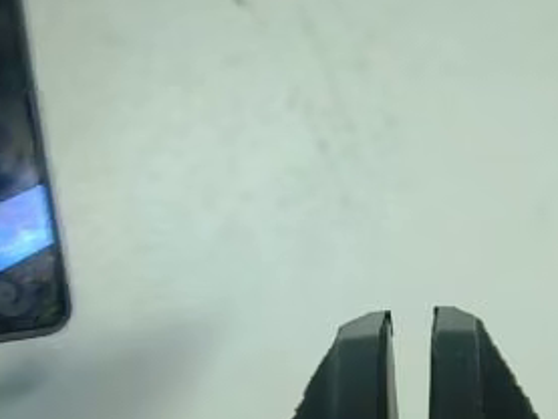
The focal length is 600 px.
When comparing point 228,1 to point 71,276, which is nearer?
point 71,276

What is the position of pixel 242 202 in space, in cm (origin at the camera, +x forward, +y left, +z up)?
(15.5, 0.8, 0.1)

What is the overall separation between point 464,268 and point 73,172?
12.7 centimetres

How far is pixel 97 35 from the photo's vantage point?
14.0 centimetres

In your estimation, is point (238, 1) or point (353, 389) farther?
point (238, 1)

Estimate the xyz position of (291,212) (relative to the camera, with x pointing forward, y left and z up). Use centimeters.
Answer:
(16.3, -0.3, -0.1)

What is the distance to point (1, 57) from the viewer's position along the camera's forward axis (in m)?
0.115

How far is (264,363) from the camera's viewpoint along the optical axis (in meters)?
0.154

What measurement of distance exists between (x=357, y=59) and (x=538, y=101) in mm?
97

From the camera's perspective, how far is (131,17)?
0.475 feet

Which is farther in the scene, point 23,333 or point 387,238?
point 387,238

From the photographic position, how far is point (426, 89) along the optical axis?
0.646 feet

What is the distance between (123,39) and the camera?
143mm

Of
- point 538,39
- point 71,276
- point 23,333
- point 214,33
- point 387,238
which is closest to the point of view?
point 23,333

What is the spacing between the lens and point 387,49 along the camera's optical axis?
188 mm

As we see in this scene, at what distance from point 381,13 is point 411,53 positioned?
0.015 meters

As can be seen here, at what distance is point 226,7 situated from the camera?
0.517ft

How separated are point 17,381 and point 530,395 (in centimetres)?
18.8

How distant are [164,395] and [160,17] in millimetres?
82

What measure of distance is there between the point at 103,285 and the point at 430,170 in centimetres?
10.8

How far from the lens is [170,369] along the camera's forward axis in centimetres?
14.0

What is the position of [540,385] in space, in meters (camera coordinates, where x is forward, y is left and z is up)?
(0.230, -0.109, -0.072)

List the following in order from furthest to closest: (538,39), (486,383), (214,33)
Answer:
1. (538,39)
2. (214,33)
3. (486,383)
